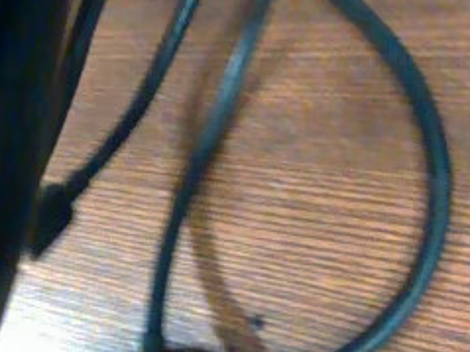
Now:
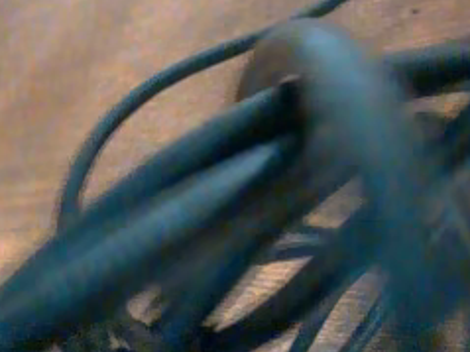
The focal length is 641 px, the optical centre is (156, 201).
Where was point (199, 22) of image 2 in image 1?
out of view
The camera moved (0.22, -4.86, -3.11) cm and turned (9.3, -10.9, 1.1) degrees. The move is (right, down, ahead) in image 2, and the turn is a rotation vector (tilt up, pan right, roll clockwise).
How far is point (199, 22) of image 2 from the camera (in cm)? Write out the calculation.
Same point in image 1: out of view, so can't triangulate
Estimated depth: about 31.4 cm
